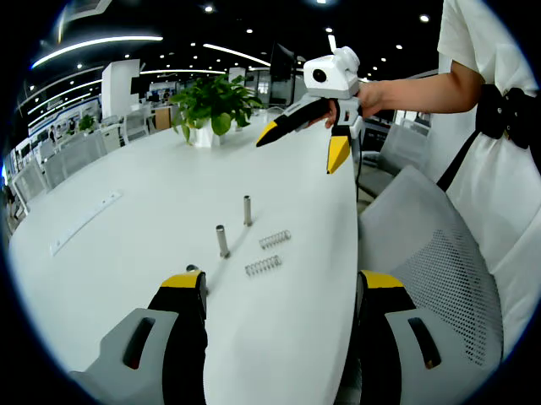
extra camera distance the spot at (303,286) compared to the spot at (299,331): 5.6 cm
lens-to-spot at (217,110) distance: 55.5 cm
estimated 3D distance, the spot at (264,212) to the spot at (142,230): 25.2 cm
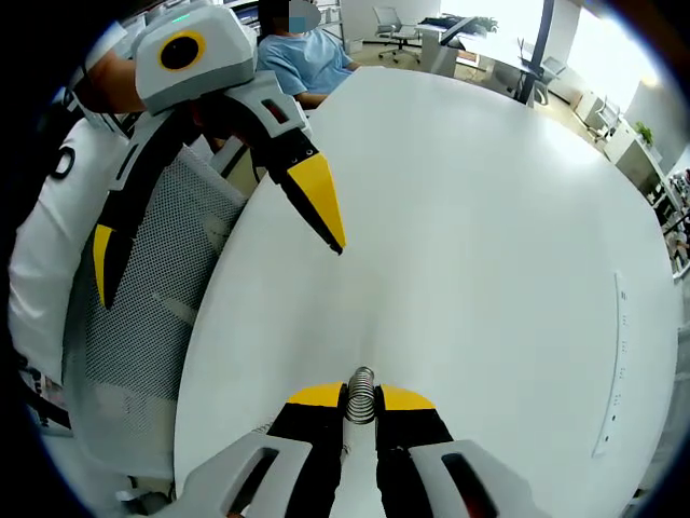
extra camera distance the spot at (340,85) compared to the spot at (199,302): 12.1 cm
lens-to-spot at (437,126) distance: 29.2 cm
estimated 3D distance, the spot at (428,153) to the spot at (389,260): 17.3 cm
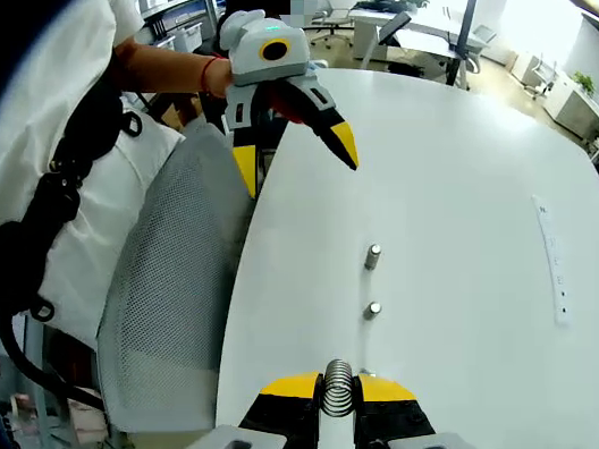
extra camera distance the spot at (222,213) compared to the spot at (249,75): 17.0 cm
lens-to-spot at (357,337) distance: 28.1 cm
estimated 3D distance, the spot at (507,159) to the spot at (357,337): 54.4 cm
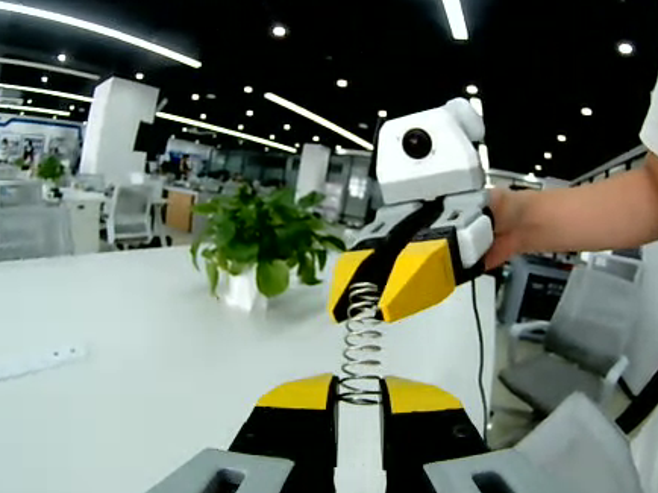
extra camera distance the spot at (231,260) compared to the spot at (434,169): 48.5 cm
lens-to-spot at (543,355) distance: 136.1 cm
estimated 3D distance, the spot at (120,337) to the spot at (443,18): 323.5 cm
